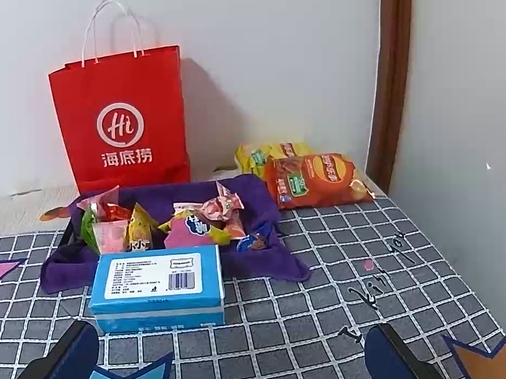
Prompt: If this photo were printed on thin paper and viewed from the front, which side would the orange star be on, right or left?
Response: Right.

Prompt: Of the right or left border of the picture, which does the blue box at (164, 289) sit away from?
Response: Right.

